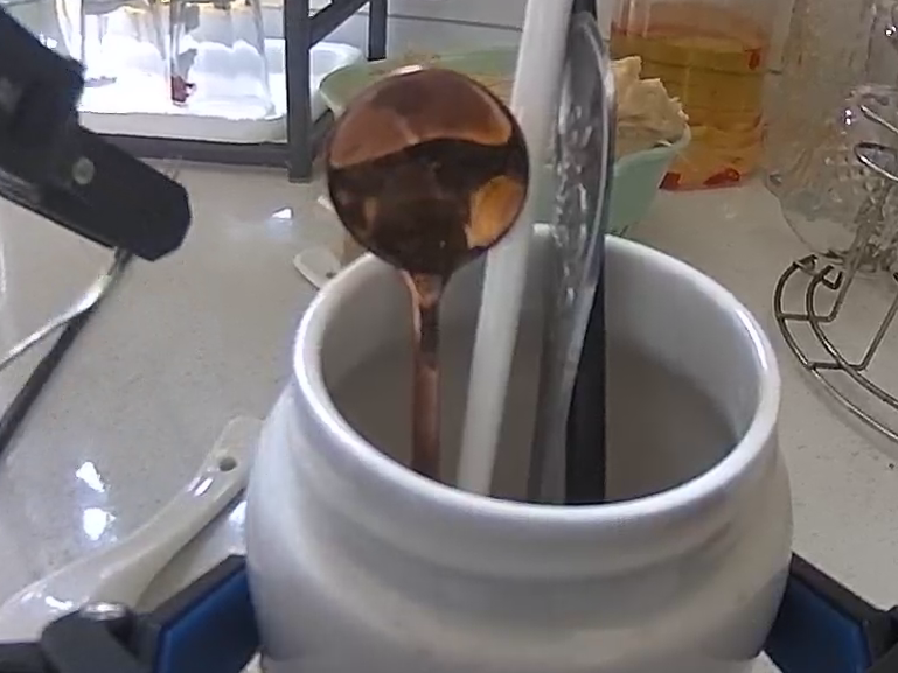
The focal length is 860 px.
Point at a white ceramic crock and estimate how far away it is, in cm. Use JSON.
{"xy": [506, 652], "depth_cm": 8.9}
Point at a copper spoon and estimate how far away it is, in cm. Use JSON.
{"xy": [429, 163], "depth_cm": 10.8}
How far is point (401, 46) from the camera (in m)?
0.557
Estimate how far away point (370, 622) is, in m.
0.091
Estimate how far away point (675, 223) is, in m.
0.435
